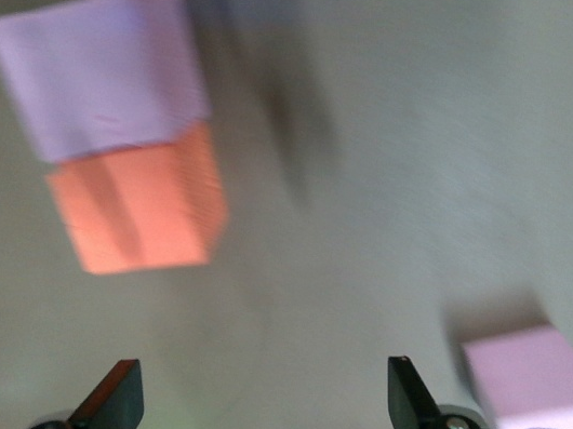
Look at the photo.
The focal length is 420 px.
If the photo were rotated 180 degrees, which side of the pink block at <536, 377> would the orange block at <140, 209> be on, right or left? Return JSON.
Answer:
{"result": "right"}
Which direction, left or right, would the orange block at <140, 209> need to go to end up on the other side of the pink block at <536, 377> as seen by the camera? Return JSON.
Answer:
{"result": "right"}
